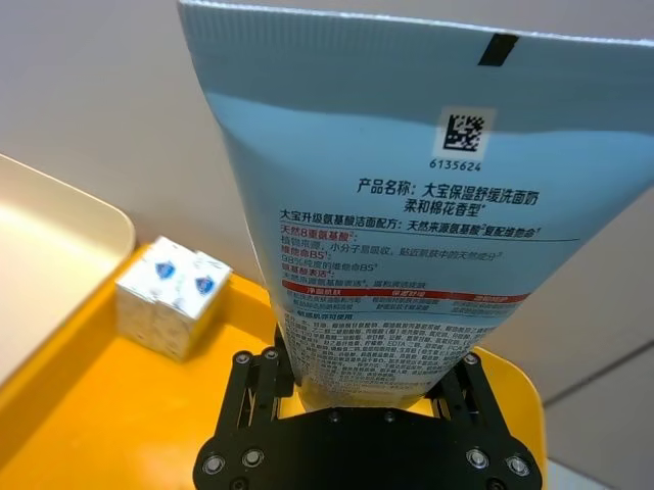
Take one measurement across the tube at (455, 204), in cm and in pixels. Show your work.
Real size ≈ 6.4 cm
Edges: (243, 204), (628, 204)
Apparent size = 628 - 243 = 385 px
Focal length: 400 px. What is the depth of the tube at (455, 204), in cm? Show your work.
Depth = focal length · real size / apparent size = 400 · 6.4 / 385 = 6.6 cm
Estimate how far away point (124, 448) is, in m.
0.335
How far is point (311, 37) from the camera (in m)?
0.048
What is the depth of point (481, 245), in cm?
7.0
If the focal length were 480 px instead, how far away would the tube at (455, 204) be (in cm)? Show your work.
Depth = focal length · real size / apparent size = 480 · 6.4 / 385 = 8.0 cm
